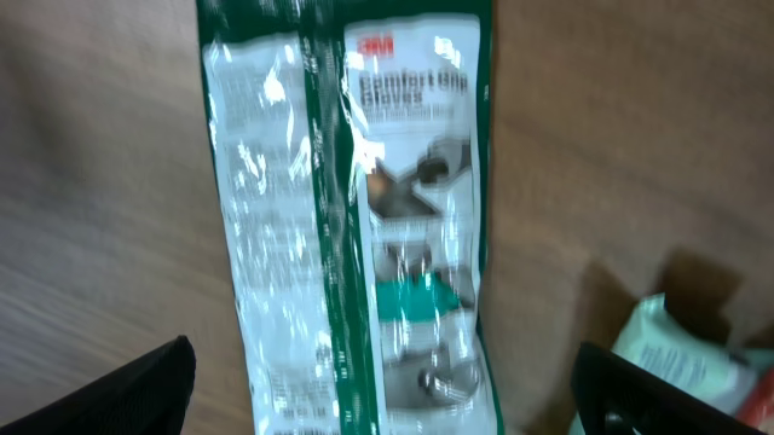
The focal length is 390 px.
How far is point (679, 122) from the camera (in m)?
0.186
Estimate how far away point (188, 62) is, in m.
0.194
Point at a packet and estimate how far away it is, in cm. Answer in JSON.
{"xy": [345, 80], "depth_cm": 17.3}
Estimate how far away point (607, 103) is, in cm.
18.7
